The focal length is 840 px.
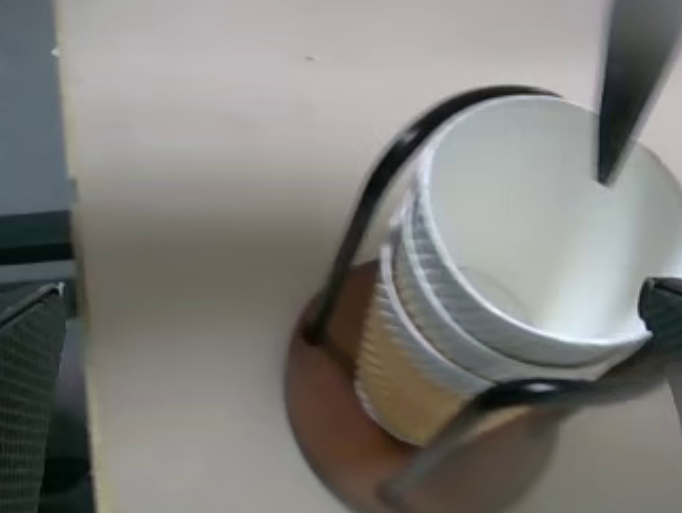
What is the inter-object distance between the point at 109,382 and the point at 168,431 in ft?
0.09

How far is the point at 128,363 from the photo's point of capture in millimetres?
303

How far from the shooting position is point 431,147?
0.21 metres

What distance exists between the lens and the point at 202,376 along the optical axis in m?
0.30

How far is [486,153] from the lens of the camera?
0.724ft

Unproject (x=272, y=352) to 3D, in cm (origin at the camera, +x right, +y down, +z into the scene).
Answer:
(-2.6, 3.6, 31.5)

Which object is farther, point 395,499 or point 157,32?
point 157,32

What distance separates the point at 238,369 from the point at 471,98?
13.4 cm

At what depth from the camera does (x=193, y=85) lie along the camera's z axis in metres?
0.37

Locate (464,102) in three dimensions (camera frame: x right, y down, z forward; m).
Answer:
(0.035, -0.044, 0.240)

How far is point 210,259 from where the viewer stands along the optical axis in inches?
12.93

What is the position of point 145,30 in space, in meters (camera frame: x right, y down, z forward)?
(-0.090, -0.104, 0.376)

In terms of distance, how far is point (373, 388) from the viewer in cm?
28.3

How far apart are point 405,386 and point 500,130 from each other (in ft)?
0.28

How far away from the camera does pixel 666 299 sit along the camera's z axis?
0.332 ft

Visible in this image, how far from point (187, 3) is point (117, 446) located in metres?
0.21

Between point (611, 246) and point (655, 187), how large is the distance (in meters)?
0.02

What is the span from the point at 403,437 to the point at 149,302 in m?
0.11

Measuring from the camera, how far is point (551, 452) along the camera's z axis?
1.032 feet
